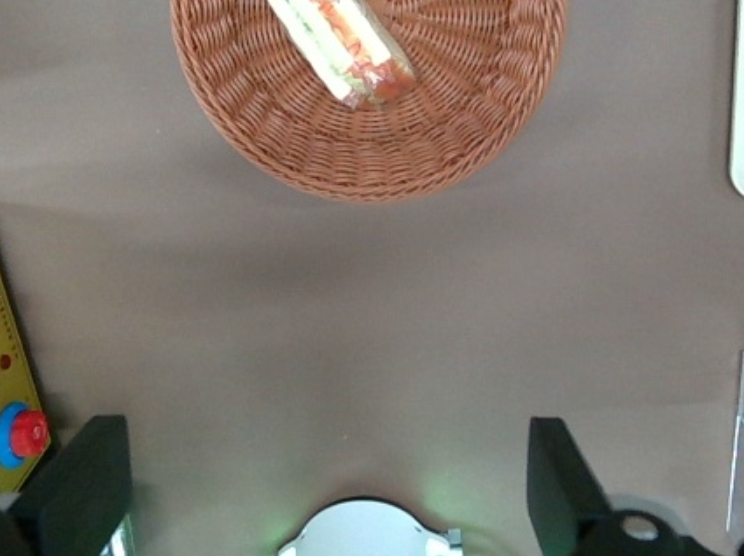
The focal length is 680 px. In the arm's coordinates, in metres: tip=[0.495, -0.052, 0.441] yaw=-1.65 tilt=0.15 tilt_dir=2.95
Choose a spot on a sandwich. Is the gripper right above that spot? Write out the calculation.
Sandwich: pixel (331, 20)
Spot straight below the gripper: (375, 115)
Offset right in the image ≈ -0.026 m
Offset up in the image ≈ 0.081 m
Image right, in the arm's axes = (cos(yaw), sin(yaw)) = (cos(-1.65), sin(-1.65)) = (-0.079, -0.997)
Image up, in the arm's axes = (-sin(yaw), cos(yaw)) = (0.997, -0.079)
Move = offset right × image right + offset up × image up = -0.026 × (-0.079, -0.997) + 0.081 × (0.997, -0.079) = (0.083, 0.020) m
Target = tip + move = (0.495, -0.052) + (0.083, 0.020) = (0.578, -0.032) m
Length of the move = √(0.083² + 0.020²) = 0.085 m
Lined up (within 0.02 m)? 0.085 ≥ 0.02, so no
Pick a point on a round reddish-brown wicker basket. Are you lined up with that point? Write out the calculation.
Round reddish-brown wicker basket: pixel (484, 81)
Spot straight below the gripper: (375, 115)
Offset right in the image ≈ 0.090 m
Offset up in the image ≈ 0.029 m
Image right, in the arm's axes = (cos(yaw), sin(yaw)) = (cos(-1.65), sin(-1.65)) = (-0.079, -0.997)
Image up, in the arm's axes = (-sin(yaw), cos(yaw)) = (0.997, -0.079)
Move = offset right × image right + offset up × image up = 0.090 × (-0.079, -0.997) + 0.029 × (0.997, -0.079) = (0.022, -0.092) m
Target = tip + move = (0.495, -0.052) + (0.022, -0.092) = (0.517, -0.144) m
Length of the move = √(0.022² + (-0.092)²) = 0.095 m
Lined up (within 0.02 m)? 0.095 ≥ 0.02, so no
